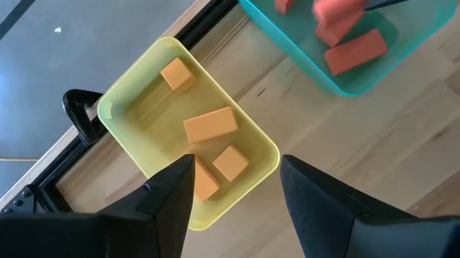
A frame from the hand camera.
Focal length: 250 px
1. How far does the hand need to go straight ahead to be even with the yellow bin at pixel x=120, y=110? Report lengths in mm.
208 millimetres.
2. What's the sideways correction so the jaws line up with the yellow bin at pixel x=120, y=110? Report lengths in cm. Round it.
Left 14 centimetres.
